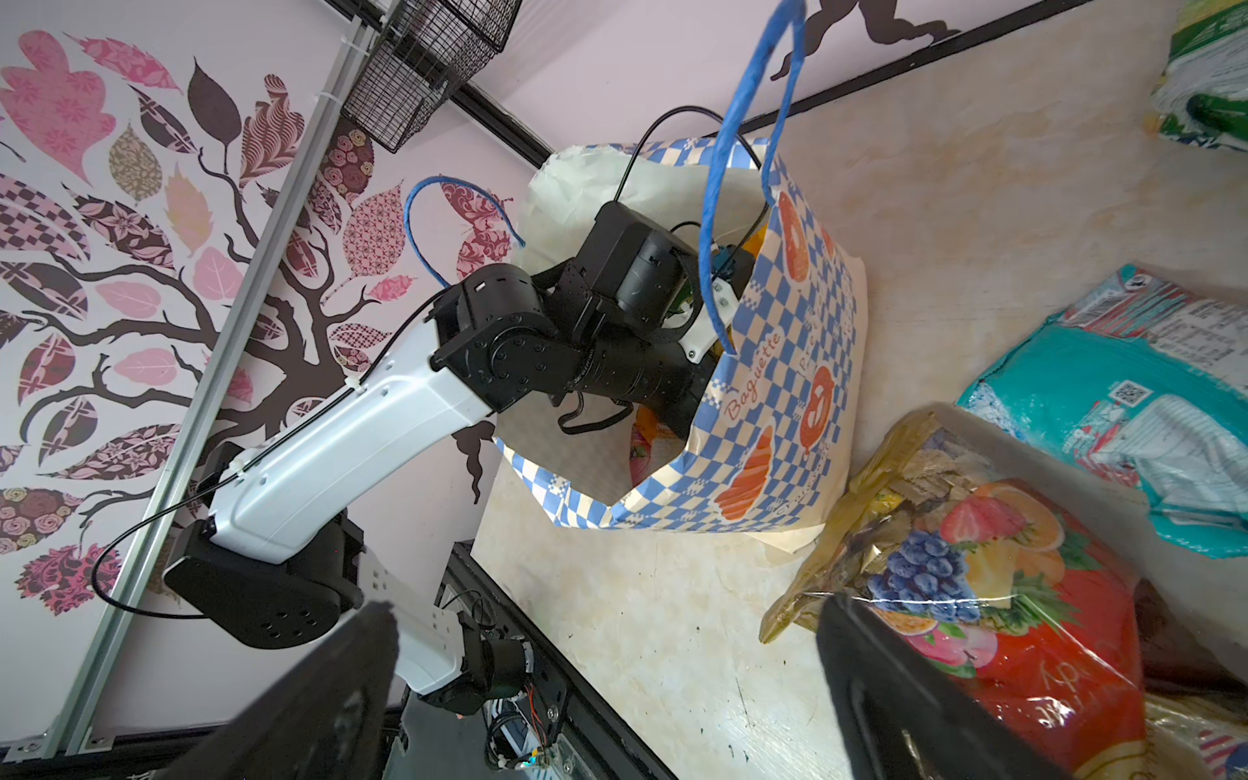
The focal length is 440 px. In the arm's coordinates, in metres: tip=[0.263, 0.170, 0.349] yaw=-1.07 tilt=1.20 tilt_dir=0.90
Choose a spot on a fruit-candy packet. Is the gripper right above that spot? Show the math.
Fruit-candy packet: at (977, 567)
Spot straight below the gripper: (965, 663)
Error right in the image ≈ 0.036 m
Error up in the image ≈ 0.042 m
Image right, in the arm's axes = (cos(yaw), sin(yaw)) = (cos(-1.07), sin(-1.07)) = (0.480, -0.877)
Image up, in the arm's axes = (-sin(yaw), cos(yaw)) = (0.877, 0.480)
Move = error right × image right + error up × image up = 0.036 × (0.480, -0.877) + 0.042 × (0.877, 0.480) = (0.054, -0.011) m
New position = tip + move = (0.263, 0.170) + (0.054, -0.011) = (0.317, 0.159) m
Distance to move = √(0.054² + (-0.011)²) = 0.055 m
Lined up (within 0.02 m)? 0.055 ≥ 0.02, so no
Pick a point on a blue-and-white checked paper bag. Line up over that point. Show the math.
Blue-and-white checked paper bag: at (799, 323)
Spot straight below the gripper: (965, 663)
Error right in the image ≈ 0.009 m, ignoring height (the point only appears left of the landing spot because of the viewpoint)
Error up in the image ≈ 0.164 m
Image right, in the arm's axes = (cos(yaw), sin(yaw)) = (cos(-1.07), sin(-1.07)) = (0.480, -0.877)
Image up, in the arm's axes = (-sin(yaw), cos(yaw)) = (0.877, 0.480)
Move = error right × image right + error up × image up = 0.009 × (0.480, -0.877) + 0.164 × (0.877, 0.480) = (0.148, 0.071) m
New position = tip + move = (0.263, 0.170) + (0.148, 0.071) = (0.411, 0.241) m
Distance to move = √(0.148² + 0.071²) = 0.164 m
Lined up before the move (within 0.02 m)? 0.164 ≥ 0.02, so no
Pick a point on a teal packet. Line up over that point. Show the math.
Teal packet: at (1120, 388)
Spot straight below the gripper: (965, 663)
Error right in the image ≈ 0.131 m
Error up in the image ≈ 0.125 m
Image right, in the arm's axes = (cos(yaw), sin(yaw)) = (cos(-1.07), sin(-1.07)) = (0.480, -0.877)
Image up, in the arm's axes = (-sin(yaw), cos(yaw)) = (0.877, 0.480)
Move = error right × image right + error up × image up = 0.131 × (0.480, -0.877) + 0.125 × (0.877, 0.480) = (0.173, -0.055) m
New position = tip + move = (0.263, 0.170) + (0.173, -0.055) = (0.436, 0.115) m
Distance to move = √(0.173² + (-0.055)²) = 0.182 m
Lined up before the move (within 0.02 m)? 0.182 ≥ 0.02, so no
